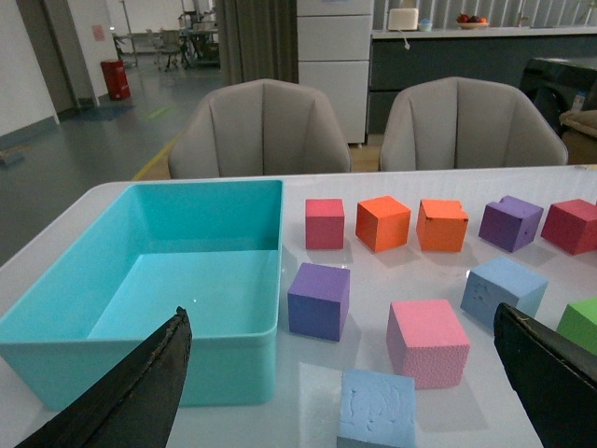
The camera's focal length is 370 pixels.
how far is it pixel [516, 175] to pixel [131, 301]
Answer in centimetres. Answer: About 81.6 centimetres.
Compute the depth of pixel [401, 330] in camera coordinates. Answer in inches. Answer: About 13.8 inches.
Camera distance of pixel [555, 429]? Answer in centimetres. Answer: About 8.0 centimetres.
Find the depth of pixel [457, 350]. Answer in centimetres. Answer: About 33.6 centimetres.
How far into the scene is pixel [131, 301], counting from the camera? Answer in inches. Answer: About 19.5 inches.
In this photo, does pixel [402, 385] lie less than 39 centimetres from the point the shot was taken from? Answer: Yes.
